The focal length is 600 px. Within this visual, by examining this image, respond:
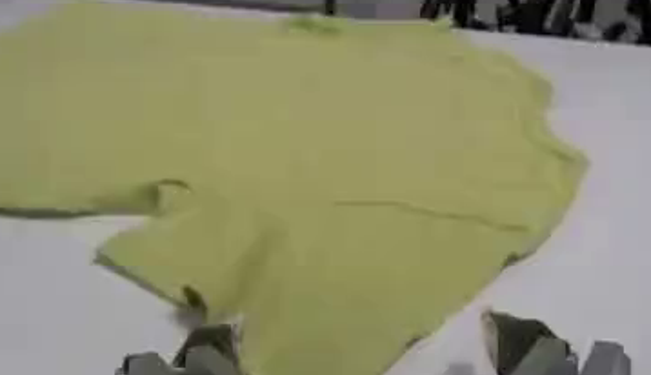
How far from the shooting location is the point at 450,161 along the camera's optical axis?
0.40 metres

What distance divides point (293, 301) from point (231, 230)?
6.4 centimetres

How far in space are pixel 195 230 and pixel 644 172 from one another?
0.986 feet

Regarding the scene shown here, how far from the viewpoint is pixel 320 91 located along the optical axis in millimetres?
499

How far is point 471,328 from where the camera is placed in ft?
0.86

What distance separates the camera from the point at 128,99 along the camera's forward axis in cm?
47.1

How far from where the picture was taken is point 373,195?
0.35 meters

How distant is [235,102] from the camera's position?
0.47 meters

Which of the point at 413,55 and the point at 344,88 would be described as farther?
the point at 413,55

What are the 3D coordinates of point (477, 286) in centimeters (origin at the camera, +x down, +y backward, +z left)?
(4.7, -28.4, -7.3)

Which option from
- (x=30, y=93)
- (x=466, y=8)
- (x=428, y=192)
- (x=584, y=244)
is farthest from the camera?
(x=466, y=8)

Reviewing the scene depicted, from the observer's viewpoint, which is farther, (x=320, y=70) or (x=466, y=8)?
(x=466, y=8)

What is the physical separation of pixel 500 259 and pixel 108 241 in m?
0.20

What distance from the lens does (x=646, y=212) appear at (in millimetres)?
355

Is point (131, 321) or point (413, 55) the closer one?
point (131, 321)

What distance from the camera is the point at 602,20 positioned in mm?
1310

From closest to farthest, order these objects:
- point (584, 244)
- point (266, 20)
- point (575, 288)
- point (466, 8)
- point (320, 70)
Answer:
1. point (575, 288)
2. point (584, 244)
3. point (320, 70)
4. point (266, 20)
5. point (466, 8)

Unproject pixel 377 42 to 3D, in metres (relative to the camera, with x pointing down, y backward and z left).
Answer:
(-0.148, -0.621, -0.054)

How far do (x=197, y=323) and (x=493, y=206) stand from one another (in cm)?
18.3

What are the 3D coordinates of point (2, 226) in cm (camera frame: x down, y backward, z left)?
(2.0, -31.8, 16.7)

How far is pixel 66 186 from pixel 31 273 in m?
0.08

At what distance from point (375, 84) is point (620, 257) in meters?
0.27

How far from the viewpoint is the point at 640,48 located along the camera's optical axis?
0.67m
